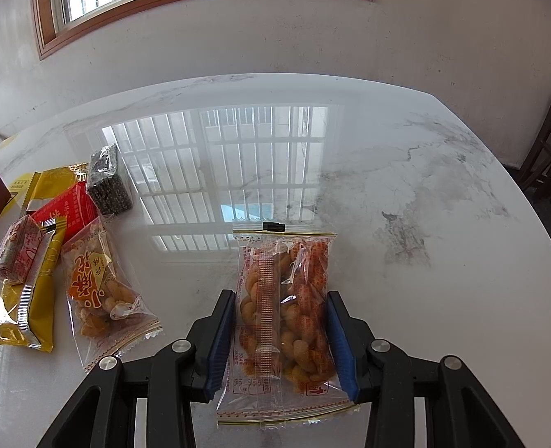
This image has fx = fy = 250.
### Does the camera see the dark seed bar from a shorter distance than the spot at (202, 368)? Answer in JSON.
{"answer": false}

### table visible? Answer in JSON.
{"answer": true}

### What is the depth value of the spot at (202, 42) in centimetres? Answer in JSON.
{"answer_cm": 77.3}

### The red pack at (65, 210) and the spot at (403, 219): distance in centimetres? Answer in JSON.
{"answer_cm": 26.0}

